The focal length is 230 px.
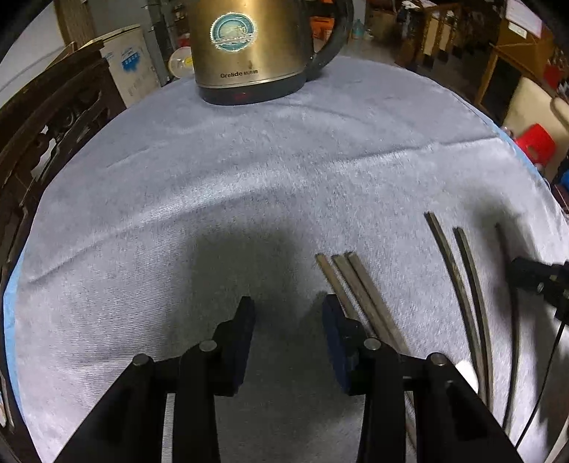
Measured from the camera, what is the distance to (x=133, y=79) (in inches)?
46.47

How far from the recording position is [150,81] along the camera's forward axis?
4.891 ft

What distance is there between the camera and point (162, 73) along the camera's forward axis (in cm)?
168.0

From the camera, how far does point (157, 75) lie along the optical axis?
1.619 meters

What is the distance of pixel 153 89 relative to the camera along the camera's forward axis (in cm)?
155.7
